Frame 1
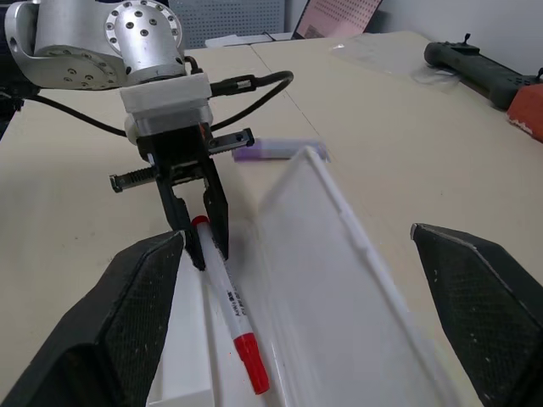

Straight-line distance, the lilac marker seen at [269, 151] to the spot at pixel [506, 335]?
~13.4 inches
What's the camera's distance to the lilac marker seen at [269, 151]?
~15.4 inches
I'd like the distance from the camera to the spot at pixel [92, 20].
~9.0 inches
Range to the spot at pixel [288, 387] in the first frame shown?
~8.3 inches
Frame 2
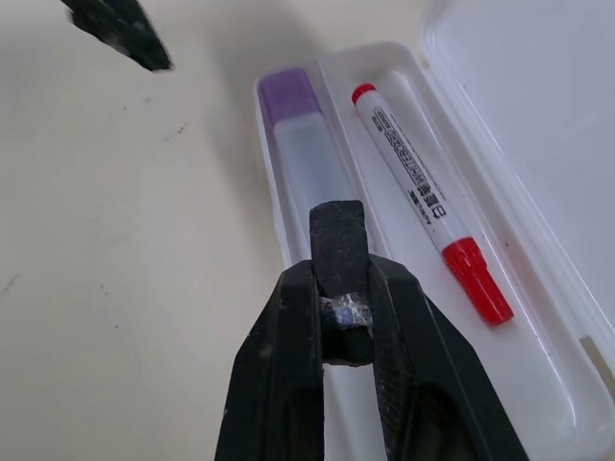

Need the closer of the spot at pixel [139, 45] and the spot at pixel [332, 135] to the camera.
the spot at pixel [139, 45]
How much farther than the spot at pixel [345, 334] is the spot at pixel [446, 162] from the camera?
~3.7 inches
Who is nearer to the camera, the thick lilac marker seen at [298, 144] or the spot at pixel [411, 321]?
the spot at pixel [411, 321]
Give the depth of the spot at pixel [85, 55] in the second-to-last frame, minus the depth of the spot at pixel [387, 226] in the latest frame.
2.5 inches
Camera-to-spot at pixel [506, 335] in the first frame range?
~2.5 inches
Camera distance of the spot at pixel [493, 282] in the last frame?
~5.7 inches
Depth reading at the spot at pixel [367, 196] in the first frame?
~13.8 inches
